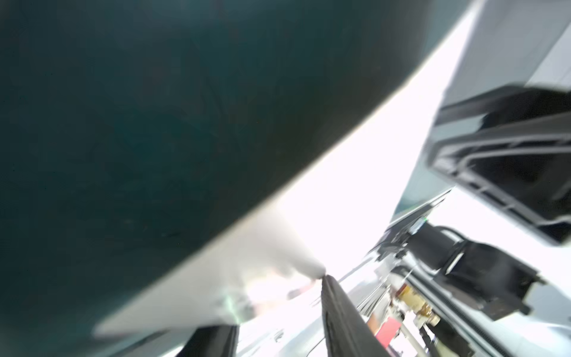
Where along the depth axis is pixel <365, 324>, counting from the camera?
Answer:
6.5 centimeters
Report the depth value at pixel <507, 309>.
Answer:
26.2 centimeters
Say the depth of pixel <123, 342>.
Answer:
7.7 centimeters
Please report the distance between the lens and pixel <204, 306>.
Answer:
9.0 centimeters
What's farther from the viewpoint: pixel <405, 245> or pixel <337, 290>?
Answer:
pixel <405, 245>
Estimate the camera's range to pixel <350, 296>.
Answer:
35.1 centimeters
Report the point-to-point distance between pixel <350, 296> and pixel <204, 306>.
Answer:
33.6 centimeters
Kindly provide the distance between pixel <405, 245> and pixel <337, 290>.
Answer:
34.6 centimeters
